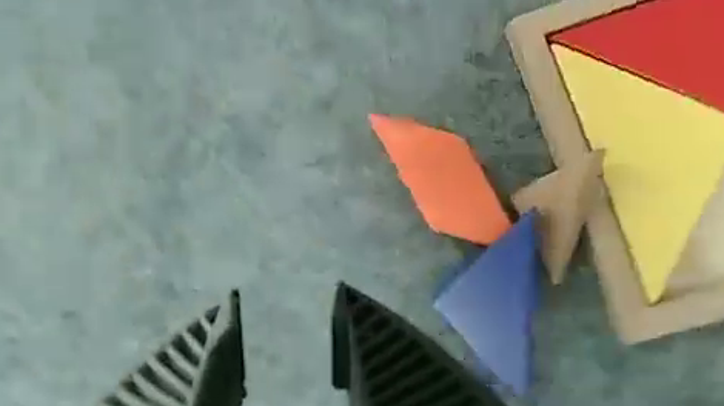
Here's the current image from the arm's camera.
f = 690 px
Which of the blue triangle @ x=496, y=297 or the grey tabletop @ x=53, y=43 is the shorter distance from the camera?
[1] the blue triangle [2] the grey tabletop
Answer: 1
Please report the distance between the lens and the tan triangle @ x=569, y=203.
[1] 11.0 cm [2] 5.3 cm [3] 22.8 cm
Answer: 3
Tell me the distance between the camera and the red triangle @ x=707, y=28.
[1] 11.8 cm [2] 23.9 cm
Answer: 2
Next: overall length of the flat orange wooden parallelogram @ x=441, y=176.
[1] 2.4 cm [2] 5.0 cm
Answer: 2
please estimate depth for the yellow triangle @ x=655, y=157
[1] 23.5 cm [2] 51.2 cm [3] 10.7 cm
Answer: 1
